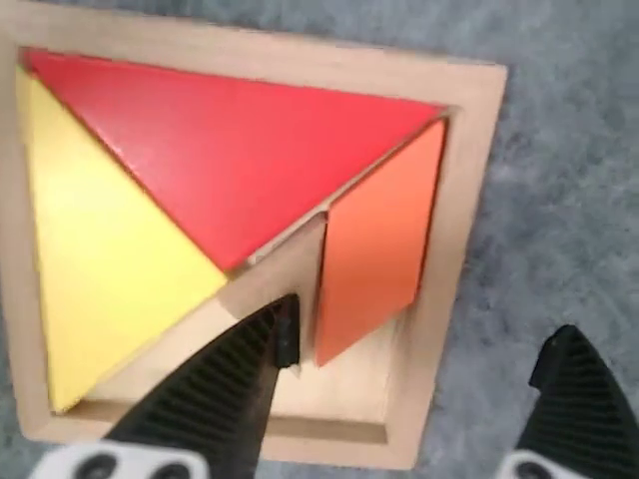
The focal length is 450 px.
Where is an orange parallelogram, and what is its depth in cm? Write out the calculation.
Position in the image: (374, 244)
Endpoints: (326, 233), (425, 250)
Apparent size = sqrt((425 - 326)^2 + (250 - 233)^2) = 100 px
True size ≈ 2.7 cm
Depth = focal length * true size / apparent size = 450 * 2.7 / 100 = 12.2 cm
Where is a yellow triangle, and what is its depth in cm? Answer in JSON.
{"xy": [101, 250], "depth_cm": 11.8}
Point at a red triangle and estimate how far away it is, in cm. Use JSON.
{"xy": [241, 161], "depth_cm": 11.3}
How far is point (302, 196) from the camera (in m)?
0.116
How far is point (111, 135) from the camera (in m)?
0.109
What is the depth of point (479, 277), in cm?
13.3
